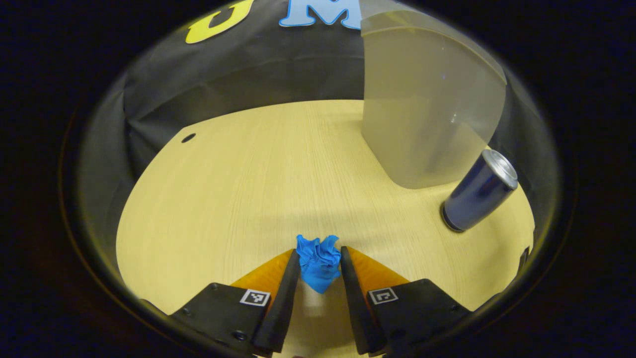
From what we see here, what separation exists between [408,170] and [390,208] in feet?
0.197

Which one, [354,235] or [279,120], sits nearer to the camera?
[354,235]

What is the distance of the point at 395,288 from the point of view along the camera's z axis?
6.1 cm

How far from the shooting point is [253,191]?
213 mm

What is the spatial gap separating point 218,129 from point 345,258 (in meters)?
0.511

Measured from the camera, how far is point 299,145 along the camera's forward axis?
293mm

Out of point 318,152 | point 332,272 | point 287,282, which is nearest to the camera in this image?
point 287,282

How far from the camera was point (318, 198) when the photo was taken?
201 millimetres

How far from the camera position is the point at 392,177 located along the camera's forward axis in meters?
0.214

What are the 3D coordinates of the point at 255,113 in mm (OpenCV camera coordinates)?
(-206, -270, 452)

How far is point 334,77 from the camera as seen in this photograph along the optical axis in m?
0.436

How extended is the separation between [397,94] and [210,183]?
31.1cm

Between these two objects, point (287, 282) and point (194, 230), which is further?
point (194, 230)

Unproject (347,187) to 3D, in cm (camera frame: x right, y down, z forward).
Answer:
(4.1, 0.4, 21.3)

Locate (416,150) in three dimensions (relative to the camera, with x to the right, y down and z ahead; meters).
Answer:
(0.113, -0.044, 0.153)

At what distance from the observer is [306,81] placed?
0.442 m

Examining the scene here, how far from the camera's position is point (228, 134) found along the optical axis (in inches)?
14.22

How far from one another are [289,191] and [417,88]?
0.207 m

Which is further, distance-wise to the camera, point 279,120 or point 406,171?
point 279,120

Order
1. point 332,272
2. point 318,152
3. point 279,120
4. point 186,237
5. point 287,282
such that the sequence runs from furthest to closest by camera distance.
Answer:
1. point 279,120
2. point 318,152
3. point 186,237
4. point 332,272
5. point 287,282

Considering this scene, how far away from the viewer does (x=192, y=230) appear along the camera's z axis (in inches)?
6.44

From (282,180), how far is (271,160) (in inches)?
2.40

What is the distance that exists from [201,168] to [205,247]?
198mm
